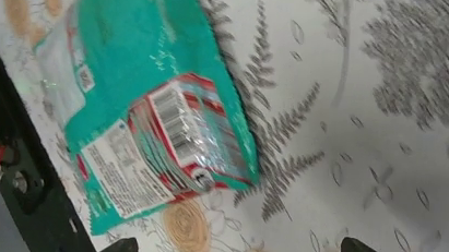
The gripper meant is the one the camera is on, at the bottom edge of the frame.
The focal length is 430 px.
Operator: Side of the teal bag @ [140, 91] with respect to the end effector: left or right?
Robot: Going by the photo, left.
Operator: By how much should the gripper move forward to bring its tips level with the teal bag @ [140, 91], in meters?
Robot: Around 0.085m forward.
